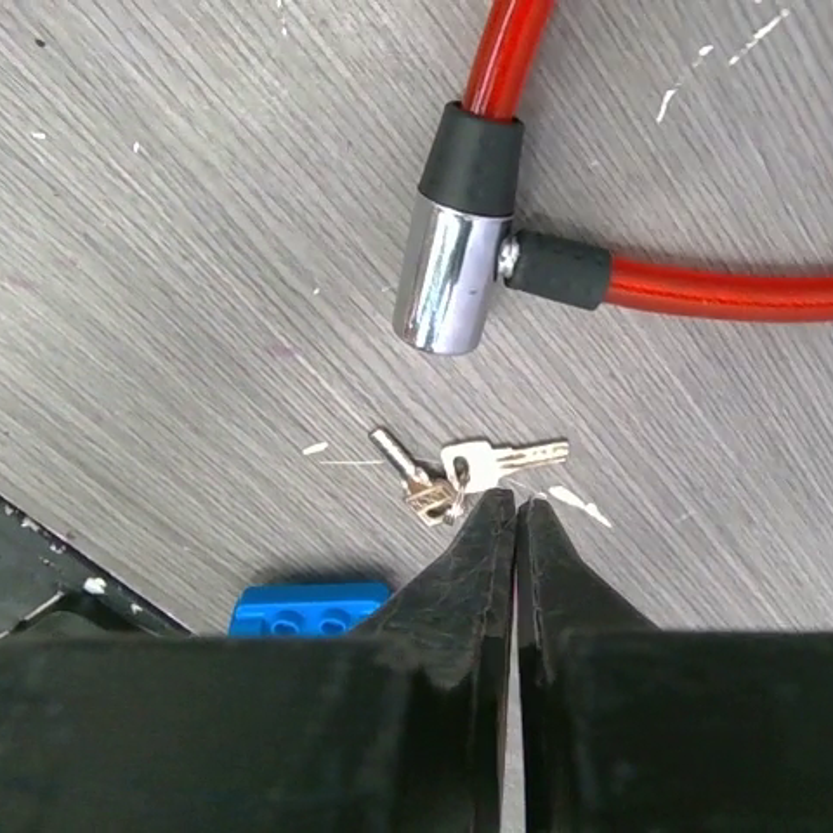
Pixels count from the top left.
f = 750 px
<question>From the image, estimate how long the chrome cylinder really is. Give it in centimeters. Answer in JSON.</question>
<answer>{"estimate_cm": 3.8}</answer>
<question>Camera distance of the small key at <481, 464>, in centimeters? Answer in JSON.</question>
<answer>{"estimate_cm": 24.3}</answer>
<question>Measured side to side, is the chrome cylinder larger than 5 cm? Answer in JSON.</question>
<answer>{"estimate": false}</answer>
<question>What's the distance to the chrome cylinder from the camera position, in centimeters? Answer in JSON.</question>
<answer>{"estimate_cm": 18.9}</answer>
